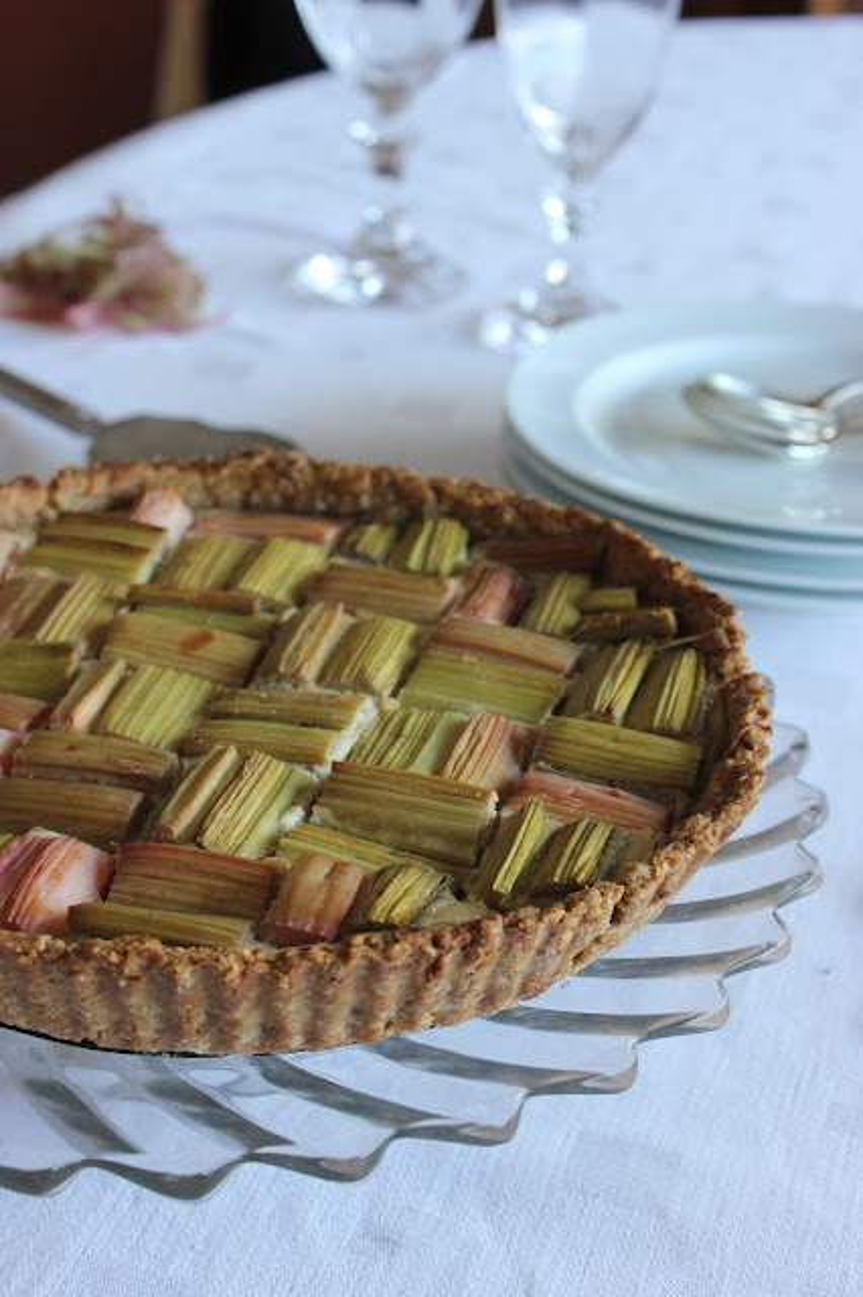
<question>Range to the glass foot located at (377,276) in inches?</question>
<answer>38.0 in</answer>
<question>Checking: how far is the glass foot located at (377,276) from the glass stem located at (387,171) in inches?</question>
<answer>2.1 in</answer>
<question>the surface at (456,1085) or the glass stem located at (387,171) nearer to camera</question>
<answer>The surface at (456,1085)</answer>
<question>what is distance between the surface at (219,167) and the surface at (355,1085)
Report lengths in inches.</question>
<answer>21.6 in</answer>
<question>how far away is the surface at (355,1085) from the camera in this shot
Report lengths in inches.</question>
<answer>25.0 in</answer>
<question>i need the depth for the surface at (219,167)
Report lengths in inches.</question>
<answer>42.1 in</answer>
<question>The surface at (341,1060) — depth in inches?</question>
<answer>25.2 in</answer>
